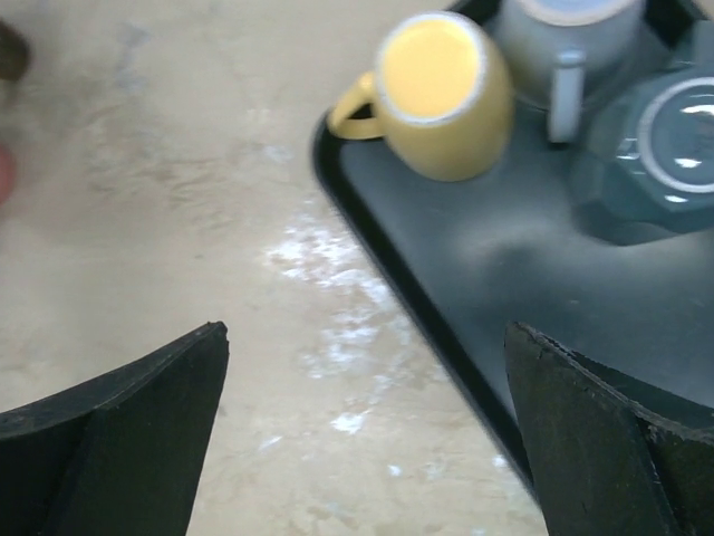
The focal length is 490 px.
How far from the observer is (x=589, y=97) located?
0.303 metres

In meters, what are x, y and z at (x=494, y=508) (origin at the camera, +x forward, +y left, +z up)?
(0.330, -0.096, -0.167)

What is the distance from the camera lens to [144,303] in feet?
1.368

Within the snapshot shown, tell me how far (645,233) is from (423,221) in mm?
141

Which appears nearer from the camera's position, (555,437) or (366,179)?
(555,437)

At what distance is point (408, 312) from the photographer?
32.3cm

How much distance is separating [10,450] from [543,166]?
317 mm

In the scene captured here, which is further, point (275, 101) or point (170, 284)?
point (170, 284)

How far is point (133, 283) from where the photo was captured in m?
0.420

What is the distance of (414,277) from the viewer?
0.341 m

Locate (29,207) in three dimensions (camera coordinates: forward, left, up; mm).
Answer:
(456, 306, 57)

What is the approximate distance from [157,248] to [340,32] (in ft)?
0.746

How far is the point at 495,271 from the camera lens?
0.326 metres

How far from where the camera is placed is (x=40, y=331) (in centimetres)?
45.4

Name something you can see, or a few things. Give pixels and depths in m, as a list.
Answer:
- yellow mug [438, 94]: 0.234 m
- blue-grey mug [683, 152]: 0.196 m
- grey mug [566, 45]: 0.239 m

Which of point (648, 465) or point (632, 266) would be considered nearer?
point (648, 465)

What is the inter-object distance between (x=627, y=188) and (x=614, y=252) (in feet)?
0.334

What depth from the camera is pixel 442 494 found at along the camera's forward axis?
0.341 m
